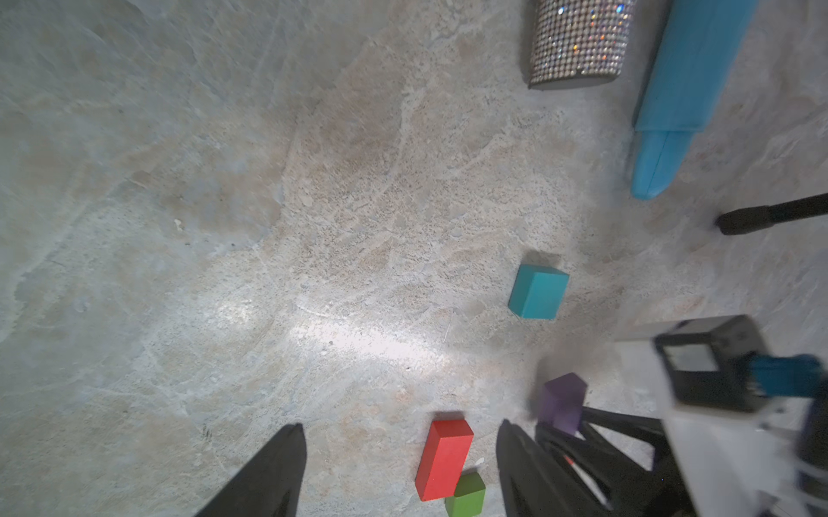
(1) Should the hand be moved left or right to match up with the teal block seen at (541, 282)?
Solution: right
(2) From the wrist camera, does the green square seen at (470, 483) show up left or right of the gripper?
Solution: right
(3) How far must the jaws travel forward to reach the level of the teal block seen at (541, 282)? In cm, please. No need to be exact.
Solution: about 9 cm
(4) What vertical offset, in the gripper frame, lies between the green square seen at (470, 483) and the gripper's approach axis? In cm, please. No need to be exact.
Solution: 17 cm down
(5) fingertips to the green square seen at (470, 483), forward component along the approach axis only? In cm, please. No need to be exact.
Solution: about 8 cm
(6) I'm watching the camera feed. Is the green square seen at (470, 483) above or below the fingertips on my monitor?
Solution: below
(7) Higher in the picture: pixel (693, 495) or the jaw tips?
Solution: the jaw tips
